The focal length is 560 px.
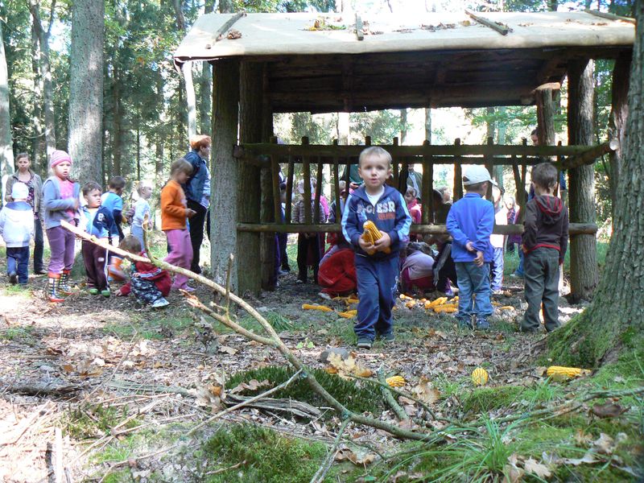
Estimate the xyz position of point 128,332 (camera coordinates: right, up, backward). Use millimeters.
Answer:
(-2041, -963, -5930)

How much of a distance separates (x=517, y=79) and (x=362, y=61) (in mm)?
2895

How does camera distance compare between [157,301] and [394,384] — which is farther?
[157,301]

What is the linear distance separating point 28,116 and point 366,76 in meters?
27.2

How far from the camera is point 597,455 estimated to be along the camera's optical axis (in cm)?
202

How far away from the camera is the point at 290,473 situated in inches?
99.9

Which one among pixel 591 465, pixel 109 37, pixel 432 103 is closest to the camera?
pixel 591 465

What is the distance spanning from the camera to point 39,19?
76.8 ft

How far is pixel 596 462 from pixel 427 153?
599cm

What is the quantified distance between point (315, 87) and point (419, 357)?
600cm

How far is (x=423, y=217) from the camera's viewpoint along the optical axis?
7.82 metres

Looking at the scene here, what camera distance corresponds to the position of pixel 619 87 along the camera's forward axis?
734cm

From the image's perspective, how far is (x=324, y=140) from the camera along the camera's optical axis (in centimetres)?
2738

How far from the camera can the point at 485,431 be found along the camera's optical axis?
2492mm

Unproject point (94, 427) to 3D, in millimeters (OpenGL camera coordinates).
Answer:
(-1146, -935, -2836)

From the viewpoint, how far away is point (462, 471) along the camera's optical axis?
6.95 ft

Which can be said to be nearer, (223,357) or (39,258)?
(223,357)

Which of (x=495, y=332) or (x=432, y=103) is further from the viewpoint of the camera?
(x=432, y=103)

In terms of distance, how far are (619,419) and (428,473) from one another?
31.2 inches

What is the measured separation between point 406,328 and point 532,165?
11.6ft

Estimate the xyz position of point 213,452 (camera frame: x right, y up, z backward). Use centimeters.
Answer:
(-51, -98, -263)

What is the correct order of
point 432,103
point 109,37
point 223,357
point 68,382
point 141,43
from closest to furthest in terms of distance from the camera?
point 68,382 → point 223,357 → point 432,103 → point 141,43 → point 109,37

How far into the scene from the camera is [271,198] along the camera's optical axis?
848 cm
